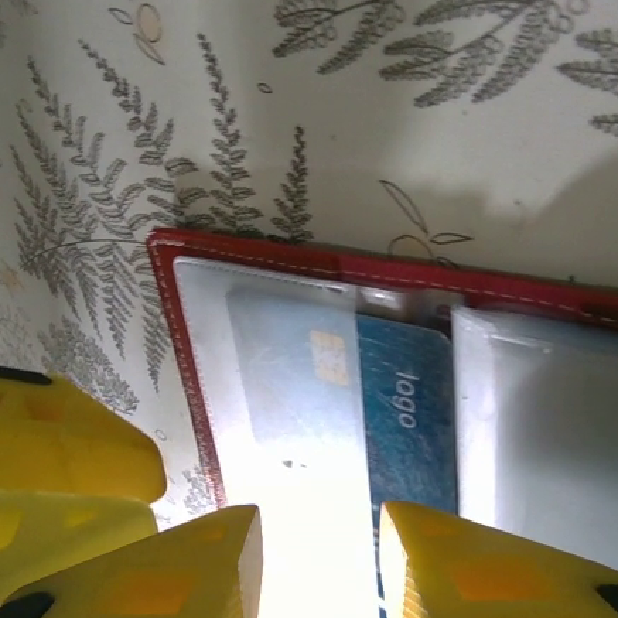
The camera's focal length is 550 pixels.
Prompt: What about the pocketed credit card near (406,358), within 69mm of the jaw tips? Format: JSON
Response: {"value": true}

